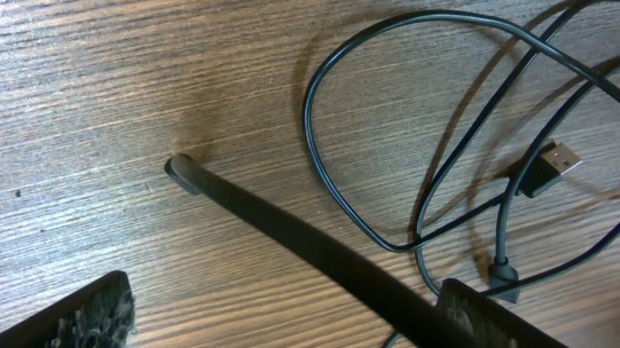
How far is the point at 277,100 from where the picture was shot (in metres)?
0.133

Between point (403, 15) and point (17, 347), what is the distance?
0.136 meters

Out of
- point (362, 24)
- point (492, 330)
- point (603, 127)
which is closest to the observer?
point (492, 330)

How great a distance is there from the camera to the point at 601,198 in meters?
0.217

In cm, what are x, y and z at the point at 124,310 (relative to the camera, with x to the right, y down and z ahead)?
(-4.6, 3.4, 9.1)

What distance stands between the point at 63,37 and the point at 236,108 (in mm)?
56

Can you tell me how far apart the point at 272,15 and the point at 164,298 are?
0.127 m

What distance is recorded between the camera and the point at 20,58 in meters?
0.103

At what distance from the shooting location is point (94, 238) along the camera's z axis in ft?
0.455

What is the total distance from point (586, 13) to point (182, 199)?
17.7 centimetres

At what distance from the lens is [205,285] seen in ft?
0.545

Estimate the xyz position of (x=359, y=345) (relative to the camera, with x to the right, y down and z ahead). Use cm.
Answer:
(2.9, 10.0, 22.2)

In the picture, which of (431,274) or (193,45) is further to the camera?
(431,274)

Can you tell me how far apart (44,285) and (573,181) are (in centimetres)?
25.6

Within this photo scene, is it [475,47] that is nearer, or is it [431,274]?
[475,47]

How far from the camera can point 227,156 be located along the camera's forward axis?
138 millimetres

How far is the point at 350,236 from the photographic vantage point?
176mm

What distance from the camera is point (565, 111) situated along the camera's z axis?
6.71 inches

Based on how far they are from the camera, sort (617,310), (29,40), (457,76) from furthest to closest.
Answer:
1. (617,310)
2. (457,76)
3. (29,40)

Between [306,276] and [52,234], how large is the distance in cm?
10.9

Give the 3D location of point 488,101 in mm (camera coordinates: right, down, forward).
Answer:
(76, -31, 160)

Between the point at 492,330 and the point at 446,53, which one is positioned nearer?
the point at 492,330

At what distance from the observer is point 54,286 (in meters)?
0.144
